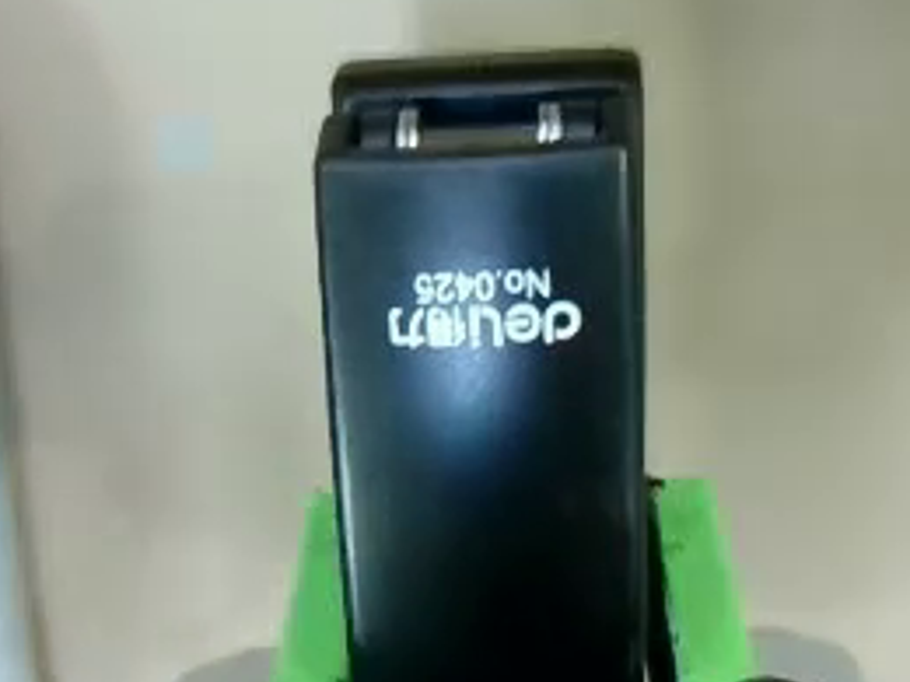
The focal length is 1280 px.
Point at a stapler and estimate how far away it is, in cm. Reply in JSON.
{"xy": [481, 403], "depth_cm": 10.7}
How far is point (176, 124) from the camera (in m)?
0.20
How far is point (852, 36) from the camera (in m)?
0.18
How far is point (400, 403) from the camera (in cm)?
10.8
